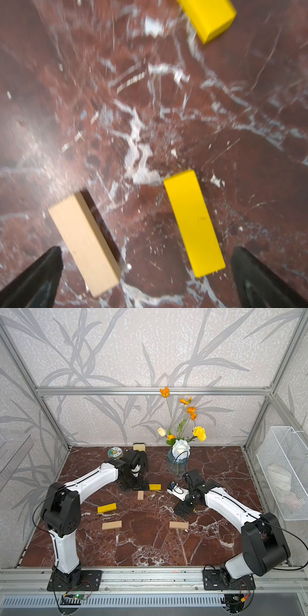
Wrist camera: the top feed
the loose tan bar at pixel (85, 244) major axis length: 4 inches
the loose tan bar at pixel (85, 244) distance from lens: 6 inches
